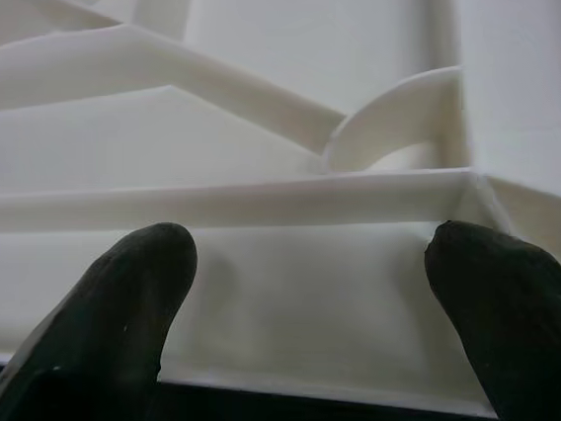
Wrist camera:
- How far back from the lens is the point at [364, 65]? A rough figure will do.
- 13 centimeters
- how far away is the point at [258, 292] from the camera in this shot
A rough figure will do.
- 12 centimeters
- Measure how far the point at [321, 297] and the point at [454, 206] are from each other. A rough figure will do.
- 4 centimeters
